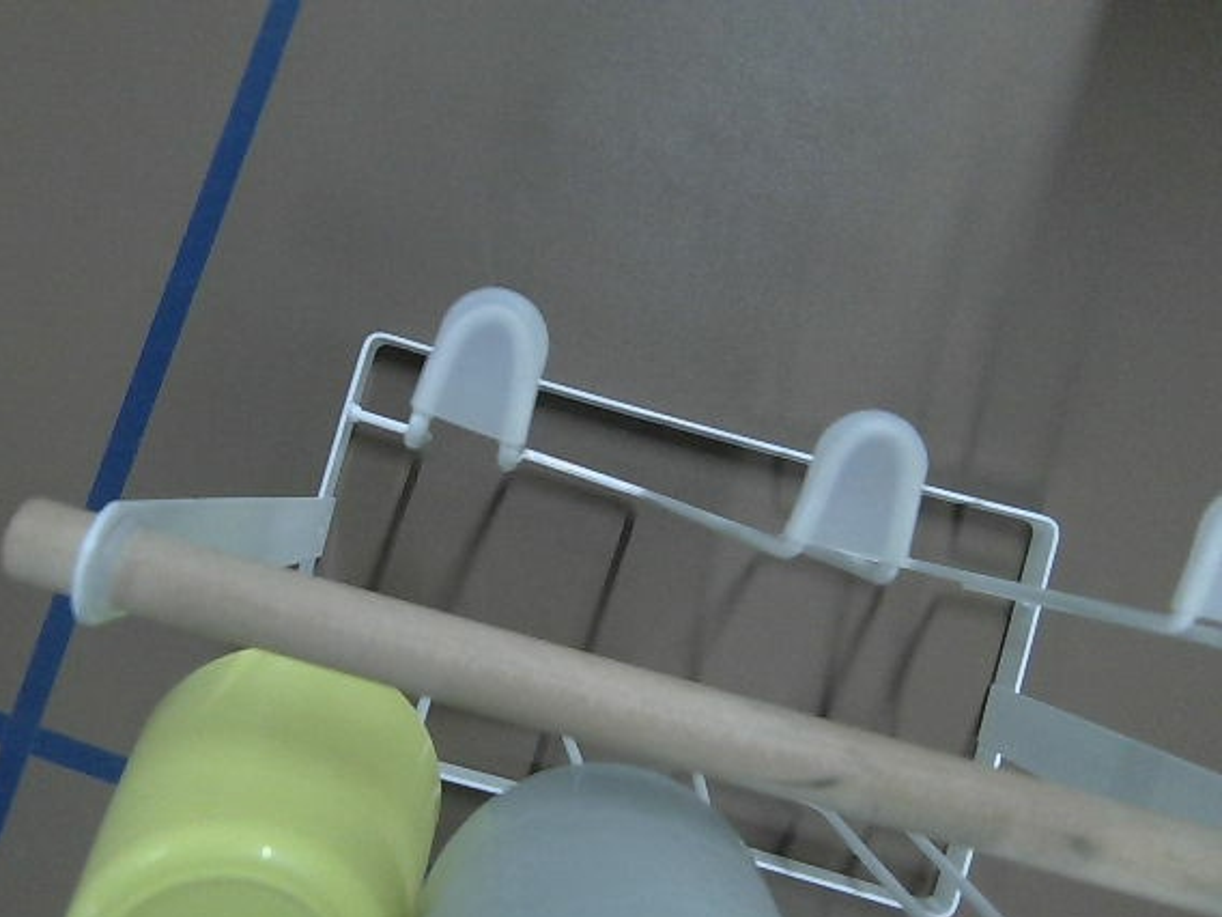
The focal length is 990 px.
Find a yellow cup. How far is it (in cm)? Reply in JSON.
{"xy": [244, 903], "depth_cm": 16.7}
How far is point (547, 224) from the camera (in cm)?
32.6
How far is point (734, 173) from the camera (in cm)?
32.6
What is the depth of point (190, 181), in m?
0.327
